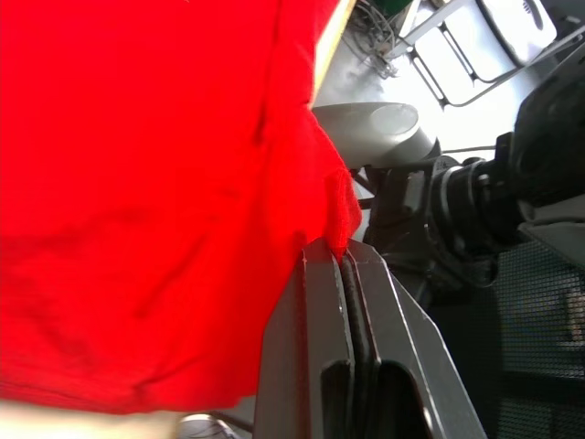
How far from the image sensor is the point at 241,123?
0.562ft

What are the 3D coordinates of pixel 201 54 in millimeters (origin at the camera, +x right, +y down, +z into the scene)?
(-44, -80, 176)

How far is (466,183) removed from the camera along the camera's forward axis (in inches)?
8.66

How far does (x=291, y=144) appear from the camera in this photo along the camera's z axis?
16.3cm

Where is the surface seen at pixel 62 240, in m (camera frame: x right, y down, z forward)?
(-0.086, 0.008, 0.135)

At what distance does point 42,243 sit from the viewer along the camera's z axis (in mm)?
133

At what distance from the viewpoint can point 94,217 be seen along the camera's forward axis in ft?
0.456

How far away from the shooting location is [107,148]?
14.4 centimetres

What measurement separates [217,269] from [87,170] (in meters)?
0.065

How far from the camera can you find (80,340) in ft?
0.437

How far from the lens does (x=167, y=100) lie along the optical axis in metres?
0.160

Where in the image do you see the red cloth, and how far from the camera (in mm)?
(184,183), 160 mm

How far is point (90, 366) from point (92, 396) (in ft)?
0.036

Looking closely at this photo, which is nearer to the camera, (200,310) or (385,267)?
(385,267)

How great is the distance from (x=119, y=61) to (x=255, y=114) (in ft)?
0.208

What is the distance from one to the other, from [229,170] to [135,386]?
98mm
